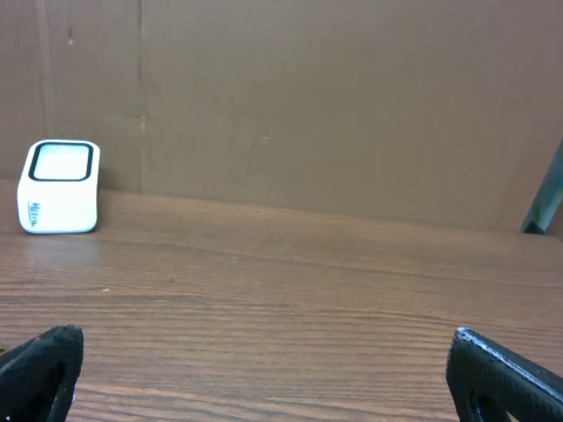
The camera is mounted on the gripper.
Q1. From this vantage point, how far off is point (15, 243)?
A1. approx. 17.4 in

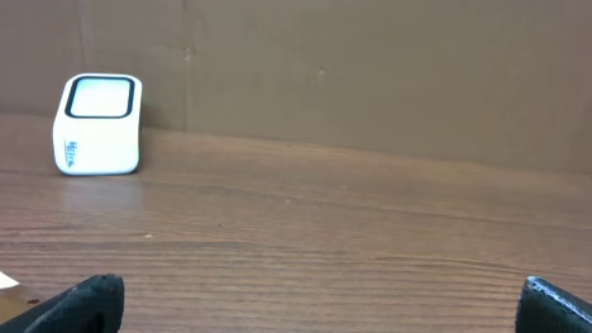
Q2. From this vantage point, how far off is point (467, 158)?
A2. approx. 26.1 in

